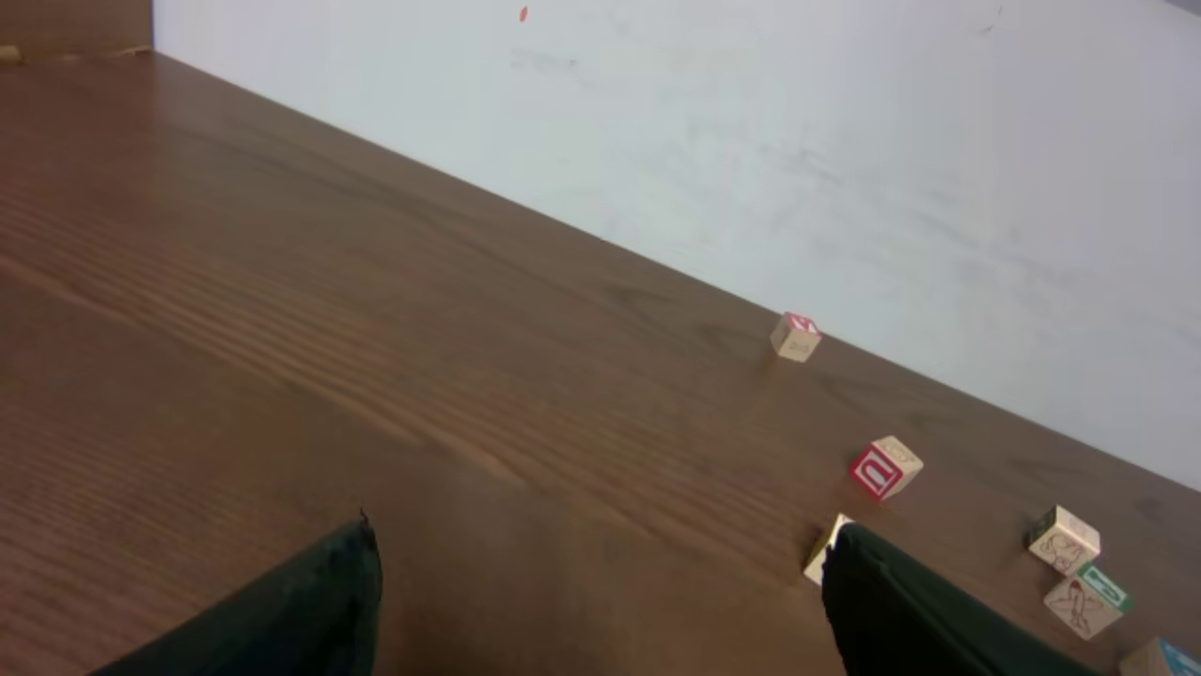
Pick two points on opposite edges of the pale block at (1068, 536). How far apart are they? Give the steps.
True size ~ 3.8 cm
Edge pixels: (1049, 565), (1080, 520)
Apparent size = sqrt((1080 - 1049)**2 + (565 - 520)**2) = 55 px
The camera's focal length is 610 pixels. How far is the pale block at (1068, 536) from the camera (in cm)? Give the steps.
Distance from the camera = focal length * true size / apparent size = 610 * 3.8 / 55 = 42.1 cm
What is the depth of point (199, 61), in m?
0.601
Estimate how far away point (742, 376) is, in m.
0.489
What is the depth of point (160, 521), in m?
0.236
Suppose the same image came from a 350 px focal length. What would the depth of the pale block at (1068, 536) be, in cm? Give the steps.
Distance from the camera = focal length * true size / apparent size = 350 * 3.8 / 55 = 24.2 cm
